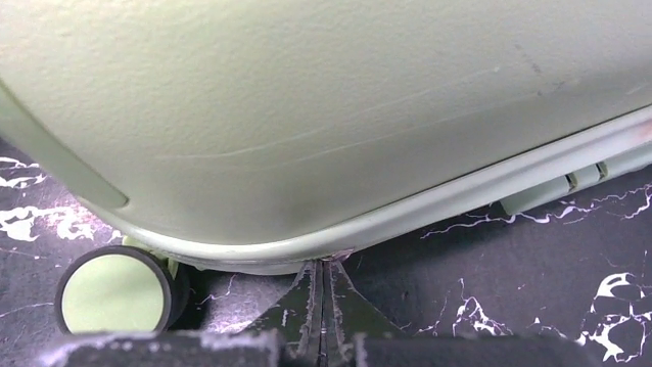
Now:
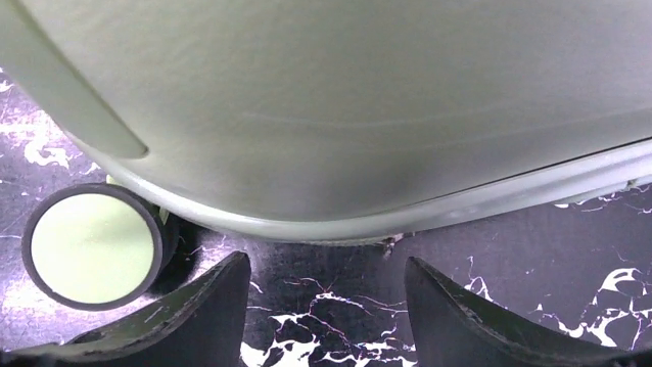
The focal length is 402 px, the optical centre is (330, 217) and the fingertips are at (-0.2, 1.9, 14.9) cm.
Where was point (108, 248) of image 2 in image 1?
[125, 300]
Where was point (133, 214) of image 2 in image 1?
[144, 268]
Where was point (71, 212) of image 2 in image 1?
[93, 272]
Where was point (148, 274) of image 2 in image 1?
[160, 320]
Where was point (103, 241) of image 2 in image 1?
[120, 294]
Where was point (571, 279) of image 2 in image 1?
[564, 290]
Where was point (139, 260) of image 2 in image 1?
[151, 307]
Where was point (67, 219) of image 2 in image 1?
[90, 278]
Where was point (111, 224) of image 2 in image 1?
[127, 279]
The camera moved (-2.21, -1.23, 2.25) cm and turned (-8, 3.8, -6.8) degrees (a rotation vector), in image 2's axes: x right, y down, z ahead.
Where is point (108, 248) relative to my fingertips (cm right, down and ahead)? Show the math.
In image 1: (125, 300)
Lens distortion: small
Without the rotation = (125, 300) rotated by (8, -3.8, 6.8) degrees = (88, 218)
Shift in y = 218 − 248 = -30 px
Pixels from centre = 218 − 217 = 1 px
Depth = (focal length × move down − pixels from centre × move ahead) / shift = (402 × (-1.23) − 1 × 2.25) / (-30) = (-494.46 − 2.25) / (-30) = -496.71 / (-30) = 16.6 cm
Right of the camera = (x − centre x) × depth / focal length = (108 − 330) × 16.6 / 402 = -9.2 cm
Down from the camera = (y − centre y) × depth / focal length = (248 − 217) × 16.6 / 402 = 1.3 cm
Offset = (right, down, depth) − fingertips = (-9.2, 1.3, 16.6) − (-0.2, 1.9, 14.9) = (-9.0, -0.6, 1.7) cm
If I closed now, would that point be between the fingertips? no
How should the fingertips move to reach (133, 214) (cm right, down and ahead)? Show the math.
In image 1: (144, 268)
Lens distortion: small
Without the rotation = (144, 268) rotated by (8, -3.8, 6.8) degrees = (110, 188)
Shift in y = 188 − 214 = -26 px
Pixels from centre = 188 − 217 = -29 px
Depth = (focal length × move down − pixels from centre × move ahead) / shift = (402 × (-1.23) − (-29) × 2.25) / (-26) = (-494.46 − (-65.25)) / (-26) = -429.21 / (-26) = 16.5 cm
Right of the camera = (x − centre x) × depth / focal length = (133 − 330) × 16.5 / 402 = -8.1 cm
Down from the camera = (y − centre y) × depth / focal length = (214 − 217) × 16.5 / 402 = -0.1 cm
Offset = (right, down, depth) − fingertips = (-8.1, -0.1, 16.5) − (-0.2, 1.9, 14.9) = (-7.9, -2.0, 1.6) cm
If I closed now, would that point be between the fingertips? no
